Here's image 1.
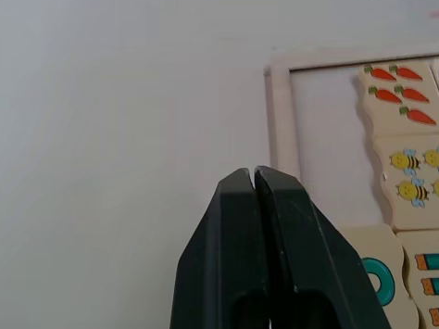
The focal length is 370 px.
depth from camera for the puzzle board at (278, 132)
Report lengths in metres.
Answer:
about 0.152 meters
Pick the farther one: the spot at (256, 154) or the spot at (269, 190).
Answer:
the spot at (256, 154)
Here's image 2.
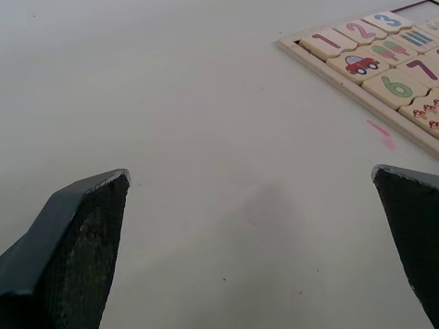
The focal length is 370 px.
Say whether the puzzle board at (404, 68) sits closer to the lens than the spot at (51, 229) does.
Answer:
nope
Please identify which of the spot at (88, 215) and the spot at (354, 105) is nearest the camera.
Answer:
the spot at (88, 215)
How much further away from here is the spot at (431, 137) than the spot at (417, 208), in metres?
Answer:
about 0.107 meters
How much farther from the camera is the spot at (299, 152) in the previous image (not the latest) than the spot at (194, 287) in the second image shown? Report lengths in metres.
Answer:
0.023 meters
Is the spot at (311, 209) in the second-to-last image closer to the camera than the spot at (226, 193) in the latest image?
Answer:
yep
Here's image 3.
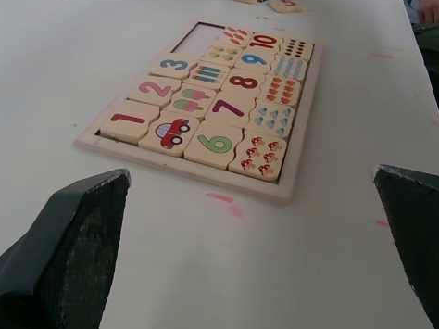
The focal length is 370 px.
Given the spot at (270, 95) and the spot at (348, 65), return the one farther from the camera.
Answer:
the spot at (348, 65)
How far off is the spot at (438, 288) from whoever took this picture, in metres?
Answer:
about 0.075 meters
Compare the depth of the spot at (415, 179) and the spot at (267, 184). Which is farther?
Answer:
the spot at (267, 184)
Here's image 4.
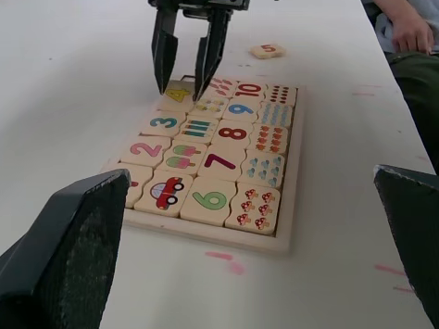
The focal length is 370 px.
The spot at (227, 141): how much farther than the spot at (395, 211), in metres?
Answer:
about 0.176 meters
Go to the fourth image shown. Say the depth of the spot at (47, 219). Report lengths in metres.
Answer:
about 0.066 meters
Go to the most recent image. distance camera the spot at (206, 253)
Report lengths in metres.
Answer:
about 0.195 meters
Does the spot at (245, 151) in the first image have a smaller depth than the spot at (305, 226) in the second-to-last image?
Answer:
yep
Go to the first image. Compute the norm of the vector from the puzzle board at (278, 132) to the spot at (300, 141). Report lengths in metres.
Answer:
about 0.010 meters
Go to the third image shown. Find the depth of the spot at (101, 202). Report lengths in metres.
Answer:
about 0.080 meters
